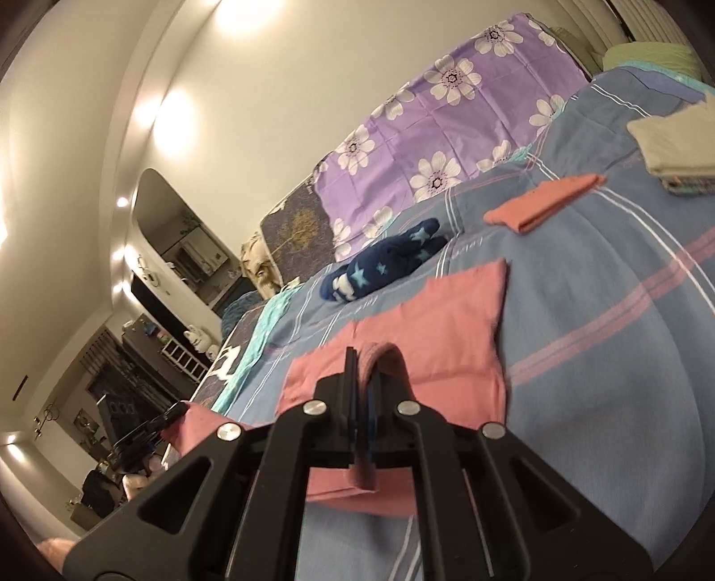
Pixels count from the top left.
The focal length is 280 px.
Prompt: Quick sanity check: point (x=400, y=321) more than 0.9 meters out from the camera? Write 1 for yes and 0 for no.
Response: 0

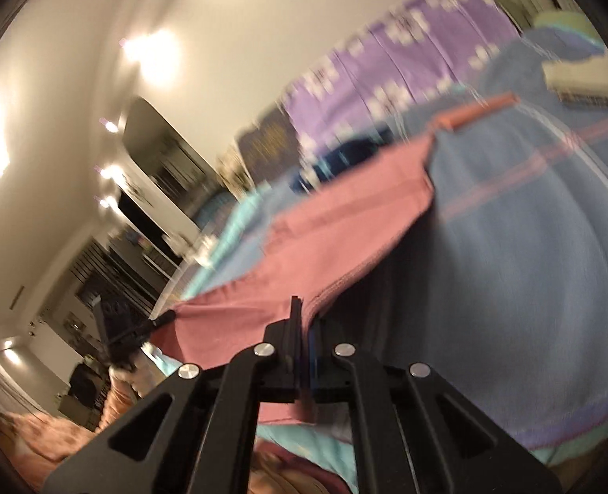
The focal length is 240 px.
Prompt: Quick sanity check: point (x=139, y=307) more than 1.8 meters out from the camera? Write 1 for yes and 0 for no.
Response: 1

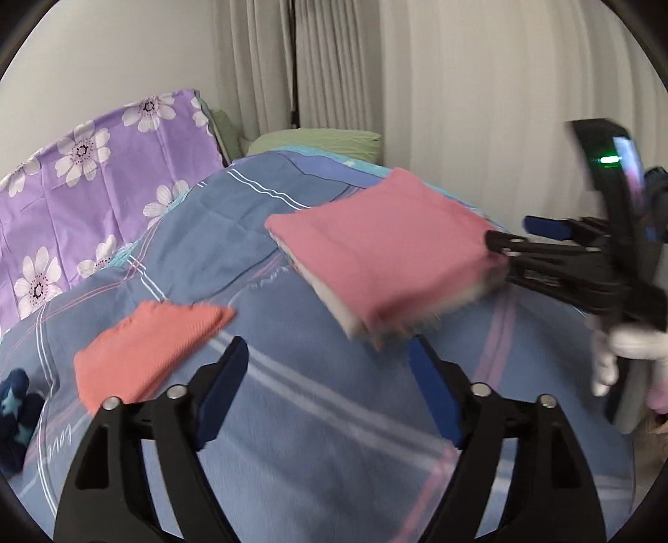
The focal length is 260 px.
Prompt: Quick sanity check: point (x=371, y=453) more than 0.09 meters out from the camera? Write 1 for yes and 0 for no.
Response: 1

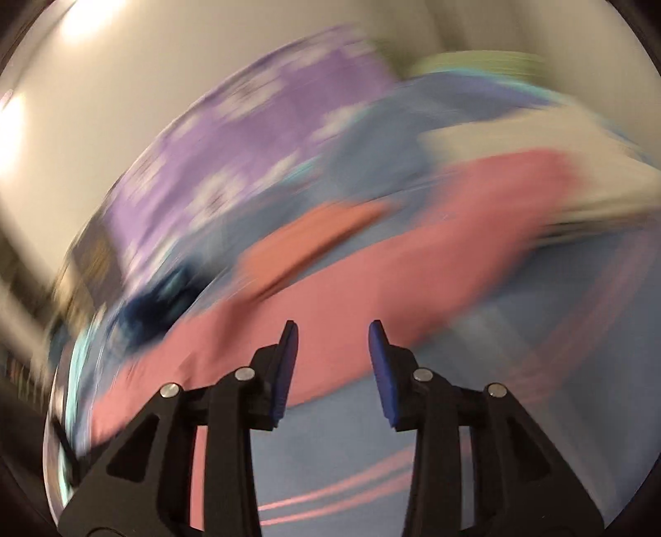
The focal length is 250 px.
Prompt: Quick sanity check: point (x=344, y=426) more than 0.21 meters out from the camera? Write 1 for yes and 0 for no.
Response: 0

